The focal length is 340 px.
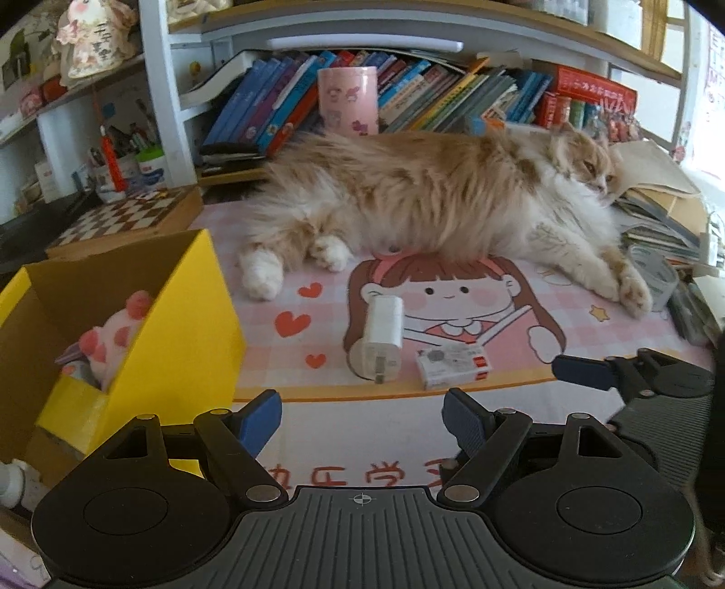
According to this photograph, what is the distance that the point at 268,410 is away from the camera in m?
0.12

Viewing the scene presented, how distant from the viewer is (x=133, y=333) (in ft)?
0.64

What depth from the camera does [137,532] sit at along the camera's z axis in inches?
1.63

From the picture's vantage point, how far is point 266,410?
118 mm

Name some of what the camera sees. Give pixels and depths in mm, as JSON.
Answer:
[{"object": "long-haired cat", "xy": [435, 200], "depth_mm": 328}, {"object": "pink tin", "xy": [348, 100], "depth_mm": 407}, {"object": "pink desk mat", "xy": [589, 326], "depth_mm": 281}, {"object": "pink spotted soft toy", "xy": [113, 335], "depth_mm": 195}, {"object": "small white box", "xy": [453, 365], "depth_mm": 240}, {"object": "cartoon girl", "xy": [444, 295], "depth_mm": 321}]

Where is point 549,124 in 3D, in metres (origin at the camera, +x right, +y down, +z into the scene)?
(0.328, -0.333, 0.466)

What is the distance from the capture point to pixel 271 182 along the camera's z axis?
1.160 feet

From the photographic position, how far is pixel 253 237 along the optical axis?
34.2cm

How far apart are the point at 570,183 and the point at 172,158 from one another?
58.7 cm

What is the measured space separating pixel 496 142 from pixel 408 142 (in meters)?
0.11

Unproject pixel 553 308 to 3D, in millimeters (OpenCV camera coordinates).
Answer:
(190, -3, 302)

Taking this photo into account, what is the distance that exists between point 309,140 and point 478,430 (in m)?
0.38

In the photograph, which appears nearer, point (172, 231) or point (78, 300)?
point (78, 300)

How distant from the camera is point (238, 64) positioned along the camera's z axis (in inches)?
15.48

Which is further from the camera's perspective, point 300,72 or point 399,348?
point 300,72

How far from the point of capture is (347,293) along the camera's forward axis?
0.32 meters

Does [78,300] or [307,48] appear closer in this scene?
[78,300]

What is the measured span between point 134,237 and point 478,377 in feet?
1.44
